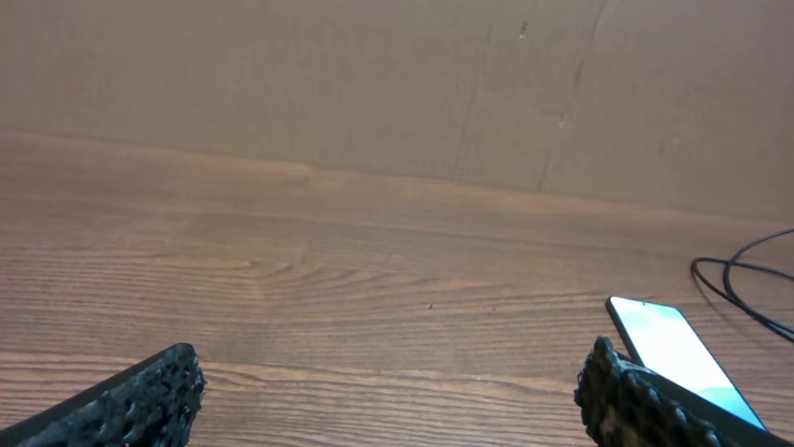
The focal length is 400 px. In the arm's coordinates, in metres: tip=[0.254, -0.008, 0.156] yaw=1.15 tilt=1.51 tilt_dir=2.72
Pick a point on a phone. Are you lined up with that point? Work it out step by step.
Phone: at (668, 349)
Going straight down, the gripper lands: below the image
Gap right in the image ≈ 0.272 m
Gap up in the image ≈ 0.194 m
Image right, in the arm's axes = (cos(yaw), sin(yaw)) = (cos(1.15), sin(1.15)) = (0.408, 0.913)
Image up, in the arm's axes = (-sin(yaw), cos(yaw)) = (-0.913, 0.408)
Move = gap right × image right + gap up × image up = 0.272 × (0.408, 0.913) + 0.194 × (-0.913, 0.408) = (-0.066, 0.327) m
Goal = tip + move = (0.254, -0.008) + (-0.066, 0.327) = (0.188, 0.319) m
Distance to move = √((-0.066)² + 0.327²) = 0.334 m
Lined up (within 0.02 m)? 0.334 ≥ 0.02, so no
